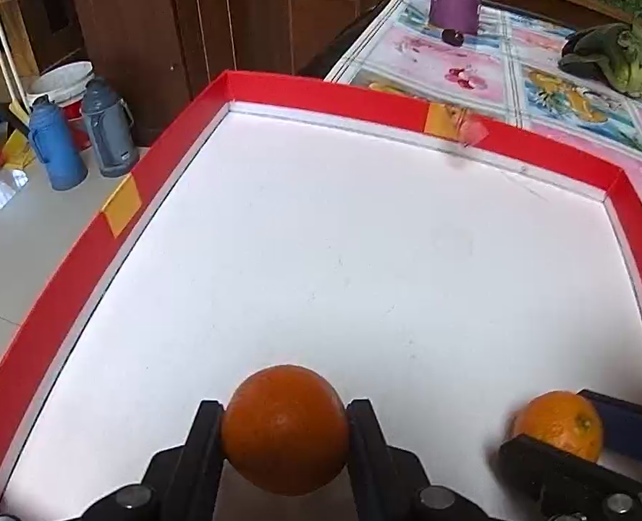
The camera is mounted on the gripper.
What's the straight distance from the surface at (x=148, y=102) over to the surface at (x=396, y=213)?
Roughly 152.5 centimetres.

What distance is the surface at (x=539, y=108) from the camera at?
Somewhere near 33.9 centimetres.

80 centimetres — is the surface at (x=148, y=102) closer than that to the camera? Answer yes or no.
No

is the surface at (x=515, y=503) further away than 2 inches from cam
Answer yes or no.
Yes

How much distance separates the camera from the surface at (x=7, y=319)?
It's 105.2 centimetres away.

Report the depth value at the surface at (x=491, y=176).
I'd estimate 24.9 centimetres.

